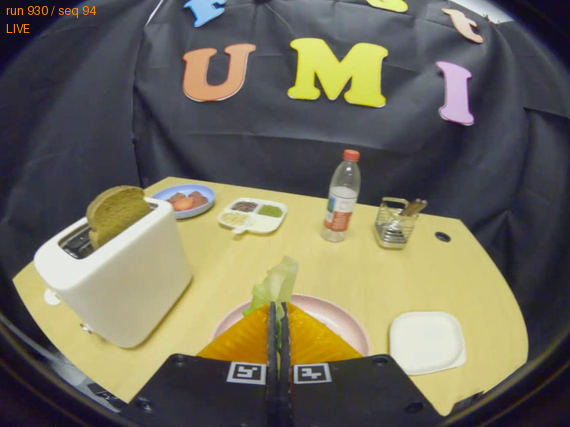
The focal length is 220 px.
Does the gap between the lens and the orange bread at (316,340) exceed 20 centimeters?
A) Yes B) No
B)
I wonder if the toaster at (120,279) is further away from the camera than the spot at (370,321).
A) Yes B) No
B)
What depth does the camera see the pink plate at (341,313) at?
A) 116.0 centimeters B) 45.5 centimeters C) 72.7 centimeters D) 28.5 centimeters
D)
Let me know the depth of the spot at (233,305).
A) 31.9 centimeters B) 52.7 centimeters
A)
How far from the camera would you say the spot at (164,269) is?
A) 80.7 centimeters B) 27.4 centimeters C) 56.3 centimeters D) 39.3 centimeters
B)
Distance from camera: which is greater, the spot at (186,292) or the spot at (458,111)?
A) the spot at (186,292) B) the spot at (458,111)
B)
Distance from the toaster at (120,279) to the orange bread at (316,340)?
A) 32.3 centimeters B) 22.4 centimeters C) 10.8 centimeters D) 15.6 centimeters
B)
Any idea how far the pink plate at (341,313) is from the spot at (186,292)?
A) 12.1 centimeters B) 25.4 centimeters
B)
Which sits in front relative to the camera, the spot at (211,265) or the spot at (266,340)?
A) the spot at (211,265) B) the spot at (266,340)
B)
